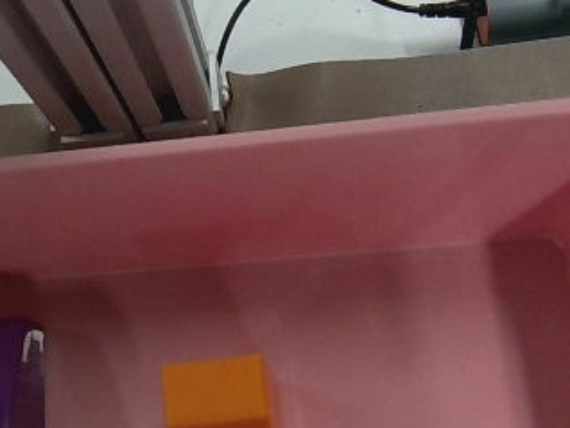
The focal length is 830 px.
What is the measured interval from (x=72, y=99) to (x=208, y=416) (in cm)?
12.6

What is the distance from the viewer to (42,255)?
30.7cm

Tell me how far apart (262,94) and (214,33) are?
15.0 cm

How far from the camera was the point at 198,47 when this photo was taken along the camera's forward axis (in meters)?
0.303

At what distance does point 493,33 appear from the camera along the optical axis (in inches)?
17.38

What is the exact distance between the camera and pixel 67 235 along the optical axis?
11.36 inches

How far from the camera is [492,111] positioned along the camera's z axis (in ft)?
0.761

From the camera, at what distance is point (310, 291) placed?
320 millimetres

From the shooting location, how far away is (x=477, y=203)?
28.6 centimetres

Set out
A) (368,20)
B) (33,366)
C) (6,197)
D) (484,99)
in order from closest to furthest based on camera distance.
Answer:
(6,197) < (33,366) < (484,99) < (368,20)

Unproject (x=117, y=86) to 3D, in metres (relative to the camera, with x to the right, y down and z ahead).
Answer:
(-0.059, -0.045, 0.290)

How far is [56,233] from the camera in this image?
28.6 centimetres

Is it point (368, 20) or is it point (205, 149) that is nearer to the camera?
point (205, 149)

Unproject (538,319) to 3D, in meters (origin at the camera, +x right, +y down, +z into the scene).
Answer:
(0.092, 0.039, 0.312)

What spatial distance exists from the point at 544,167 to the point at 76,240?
159mm

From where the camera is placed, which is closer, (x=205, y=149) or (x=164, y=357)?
(x=205, y=149)

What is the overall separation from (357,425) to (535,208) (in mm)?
99

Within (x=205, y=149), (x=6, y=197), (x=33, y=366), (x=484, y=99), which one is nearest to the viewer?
(x=205, y=149)

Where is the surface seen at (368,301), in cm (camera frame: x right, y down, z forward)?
(3.1, 3.3, 31.8)

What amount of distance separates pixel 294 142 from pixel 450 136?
0.143 feet

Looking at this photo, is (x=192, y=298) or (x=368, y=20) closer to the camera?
(x=192, y=298)

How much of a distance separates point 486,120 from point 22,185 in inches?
5.36

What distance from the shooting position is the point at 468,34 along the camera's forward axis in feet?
1.226
